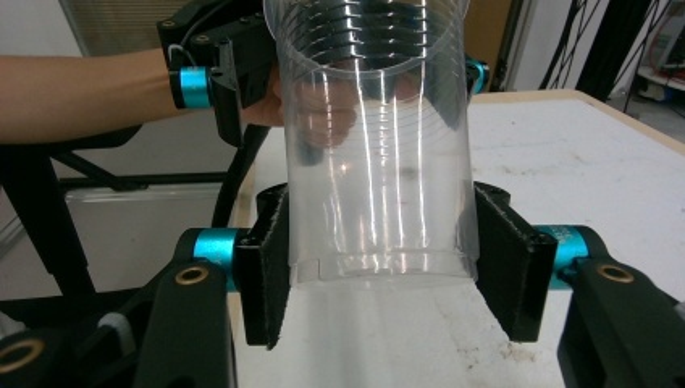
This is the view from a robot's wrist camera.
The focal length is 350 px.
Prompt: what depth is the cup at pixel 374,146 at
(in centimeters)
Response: 8.2

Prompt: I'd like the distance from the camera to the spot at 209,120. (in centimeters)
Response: 206.9

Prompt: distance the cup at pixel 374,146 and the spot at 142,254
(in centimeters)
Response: 137.9

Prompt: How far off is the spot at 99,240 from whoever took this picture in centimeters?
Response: 130.2

